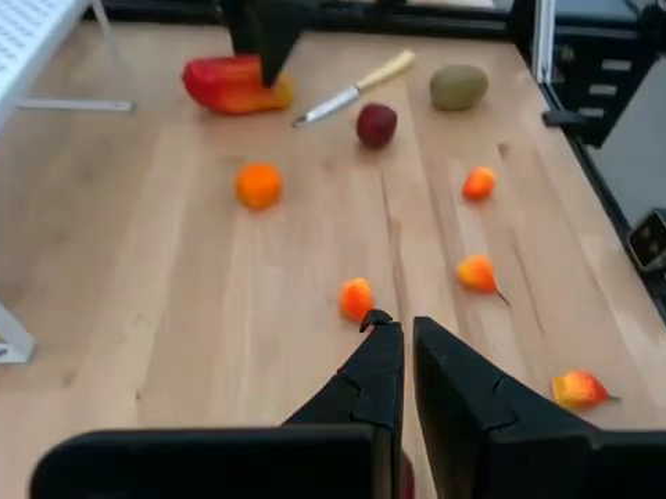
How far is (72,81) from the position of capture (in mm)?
549

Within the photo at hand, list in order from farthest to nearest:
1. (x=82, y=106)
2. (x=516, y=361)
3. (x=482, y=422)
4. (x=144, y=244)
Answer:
(x=82, y=106)
(x=144, y=244)
(x=516, y=361)
(x=482, y=422)

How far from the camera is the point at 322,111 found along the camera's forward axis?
531mm

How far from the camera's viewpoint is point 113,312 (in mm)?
356

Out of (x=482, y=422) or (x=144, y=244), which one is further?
(x=144, y=244)

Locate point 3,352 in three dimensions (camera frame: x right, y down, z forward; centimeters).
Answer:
(-23.3, 7.3, 33.1)

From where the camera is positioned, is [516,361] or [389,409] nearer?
[389,409]

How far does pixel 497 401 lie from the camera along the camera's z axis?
6.4 cm

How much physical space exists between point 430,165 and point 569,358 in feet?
0.784

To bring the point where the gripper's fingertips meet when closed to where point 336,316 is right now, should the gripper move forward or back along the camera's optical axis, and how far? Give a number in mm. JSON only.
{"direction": "forward", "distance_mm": 250}

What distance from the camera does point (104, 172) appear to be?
0.455 m

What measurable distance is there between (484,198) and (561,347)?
168 millimetres

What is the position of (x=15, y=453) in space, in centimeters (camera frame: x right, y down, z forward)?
(-19.7, 12.8, 29.0)

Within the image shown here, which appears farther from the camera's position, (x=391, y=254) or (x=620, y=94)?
(x=620, y=94)

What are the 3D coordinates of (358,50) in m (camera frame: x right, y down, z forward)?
(0.037, -0.278, 0.627)

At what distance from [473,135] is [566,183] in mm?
118

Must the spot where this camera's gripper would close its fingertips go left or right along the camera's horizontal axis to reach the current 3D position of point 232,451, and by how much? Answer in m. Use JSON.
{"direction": "left", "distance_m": 0.025}

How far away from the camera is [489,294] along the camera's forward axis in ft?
1.232

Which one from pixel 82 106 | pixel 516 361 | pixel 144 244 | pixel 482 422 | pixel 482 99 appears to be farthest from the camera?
pixel 482 99

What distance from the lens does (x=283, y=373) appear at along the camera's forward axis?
1.073 ft

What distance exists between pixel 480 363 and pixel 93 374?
12.62 inches

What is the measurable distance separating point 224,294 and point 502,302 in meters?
0.231

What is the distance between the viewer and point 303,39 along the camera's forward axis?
63.9cm

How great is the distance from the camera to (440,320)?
0.358 m

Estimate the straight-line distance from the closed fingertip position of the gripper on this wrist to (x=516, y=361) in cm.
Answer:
26.9

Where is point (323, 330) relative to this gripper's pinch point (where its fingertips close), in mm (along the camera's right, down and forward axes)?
(-24, 43, 242)

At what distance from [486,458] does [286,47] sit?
46.8cm
